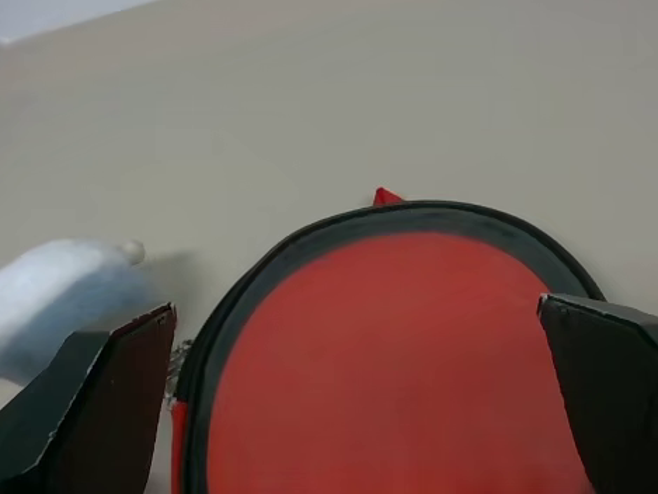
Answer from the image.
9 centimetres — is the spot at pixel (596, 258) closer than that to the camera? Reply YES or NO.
NO.
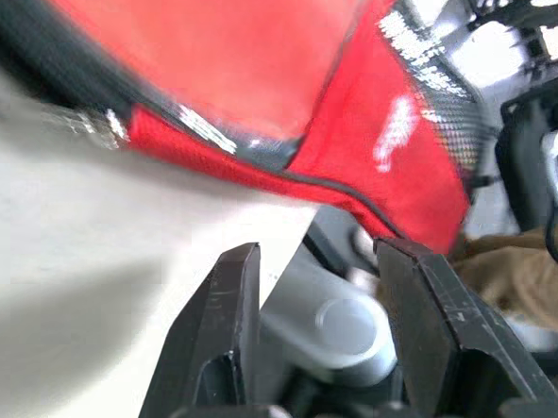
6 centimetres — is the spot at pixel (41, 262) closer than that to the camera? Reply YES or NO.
NO.
